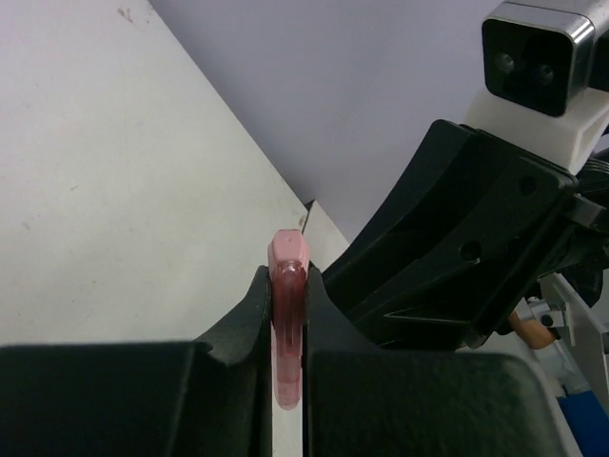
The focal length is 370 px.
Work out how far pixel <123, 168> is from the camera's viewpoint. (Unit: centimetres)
40.1 cm

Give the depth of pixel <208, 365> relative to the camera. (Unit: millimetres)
41 mm

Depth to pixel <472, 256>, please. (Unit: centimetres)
15.2 cm

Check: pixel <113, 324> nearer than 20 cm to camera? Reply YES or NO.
NO

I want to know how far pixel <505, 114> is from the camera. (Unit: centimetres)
17.2 cm

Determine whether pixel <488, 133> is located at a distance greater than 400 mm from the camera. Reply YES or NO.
NO

